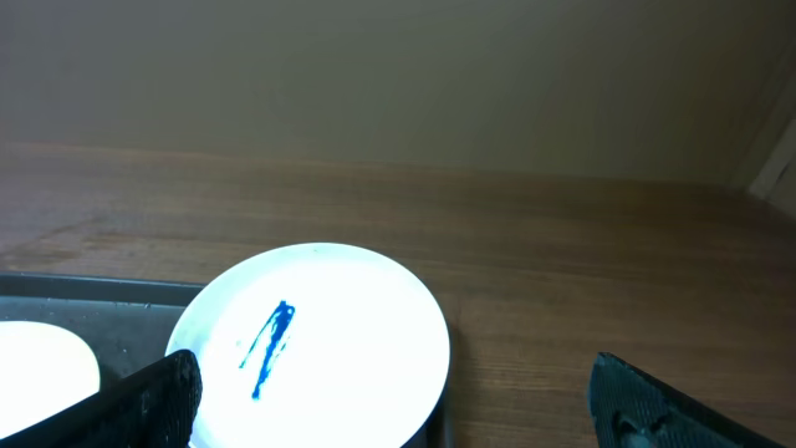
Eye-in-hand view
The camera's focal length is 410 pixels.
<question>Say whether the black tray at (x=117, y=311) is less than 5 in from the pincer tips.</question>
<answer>nope</answer>
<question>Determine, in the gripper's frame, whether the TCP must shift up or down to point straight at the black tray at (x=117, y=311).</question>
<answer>down</answer>
